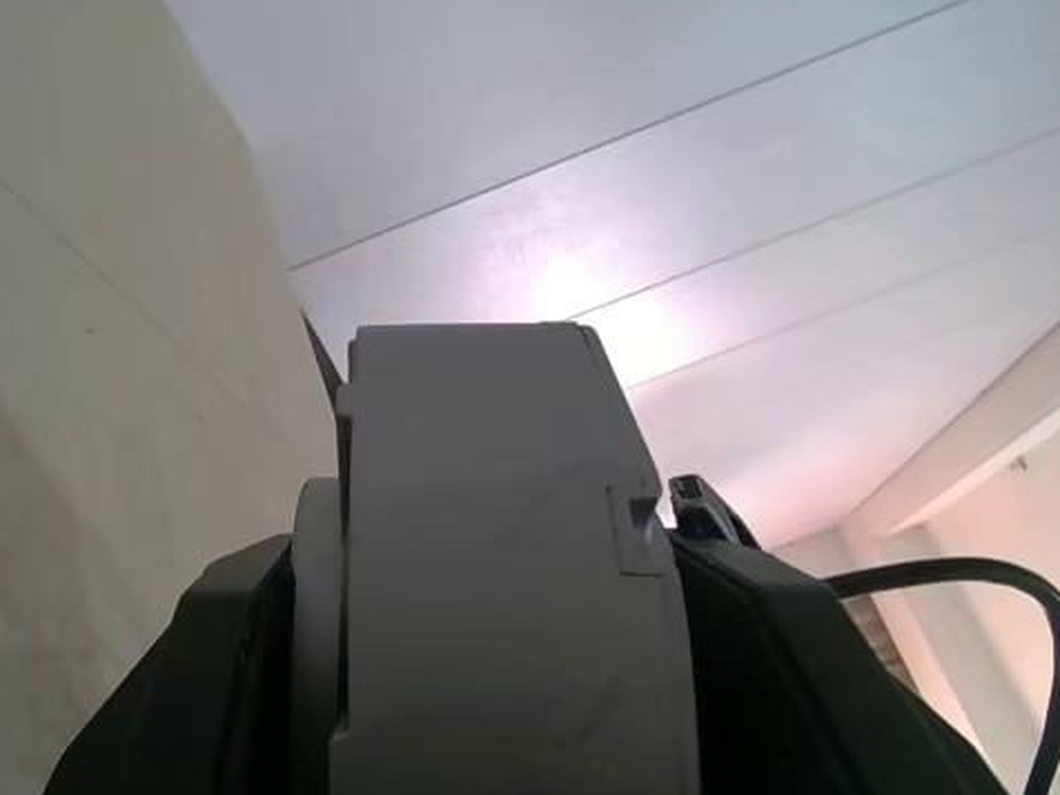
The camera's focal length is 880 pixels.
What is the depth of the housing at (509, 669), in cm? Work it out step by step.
True size ≈ 2.9 cm
Edge pixels: (348, 669), (691, 669)
Apparent size = 691 − 348 = 343 px
Depth = focal length × true size / apparent size = 880 × 2.9 / 343 = 7.4 cm
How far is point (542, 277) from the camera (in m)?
1.02
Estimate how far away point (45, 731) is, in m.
0.18
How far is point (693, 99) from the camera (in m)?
0.83
